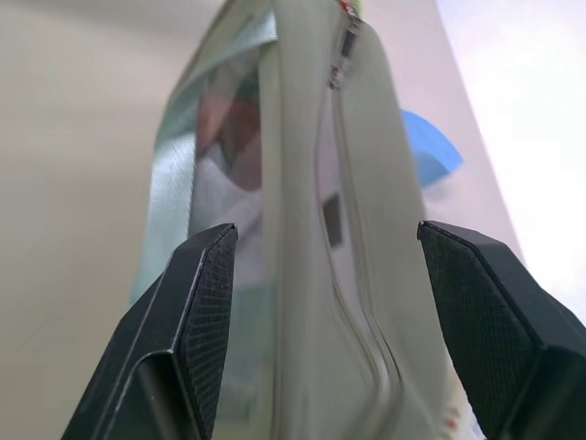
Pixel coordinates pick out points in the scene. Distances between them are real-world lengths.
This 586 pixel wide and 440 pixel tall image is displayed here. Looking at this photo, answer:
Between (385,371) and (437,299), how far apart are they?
0.047 m

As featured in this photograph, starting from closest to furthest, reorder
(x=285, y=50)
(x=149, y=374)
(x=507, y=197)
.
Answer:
(x=149, y=374) → (x=285, y=50) → (x=507, y=197)

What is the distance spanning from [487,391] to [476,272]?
0.021m

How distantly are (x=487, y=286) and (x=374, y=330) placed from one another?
0.067 meters

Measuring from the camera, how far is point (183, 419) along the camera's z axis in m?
0.065

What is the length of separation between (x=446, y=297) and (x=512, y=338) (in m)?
0.025

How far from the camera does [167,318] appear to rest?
62 mm

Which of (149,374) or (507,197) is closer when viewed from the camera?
(149,374)

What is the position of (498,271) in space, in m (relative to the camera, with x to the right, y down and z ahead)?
(0.037, 0.009, 0.070)

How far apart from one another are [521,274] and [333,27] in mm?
108

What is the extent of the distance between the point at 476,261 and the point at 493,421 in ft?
0.092

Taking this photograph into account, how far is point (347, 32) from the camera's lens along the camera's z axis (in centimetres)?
14.7

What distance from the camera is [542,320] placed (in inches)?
2.38

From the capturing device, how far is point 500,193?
1.889ft

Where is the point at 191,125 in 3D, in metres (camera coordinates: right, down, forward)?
(-0.046, -0.043, 0.172)

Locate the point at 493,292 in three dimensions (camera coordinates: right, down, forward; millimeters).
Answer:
(35, 13, 67)

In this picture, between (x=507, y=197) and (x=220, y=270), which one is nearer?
(x=220, y=270)

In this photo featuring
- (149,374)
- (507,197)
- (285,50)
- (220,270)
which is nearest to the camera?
(149,374)

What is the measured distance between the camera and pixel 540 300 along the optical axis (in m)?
0.064

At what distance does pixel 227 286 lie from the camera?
89 millimetres

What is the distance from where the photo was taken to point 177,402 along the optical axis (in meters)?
0.063

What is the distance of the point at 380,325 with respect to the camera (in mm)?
133
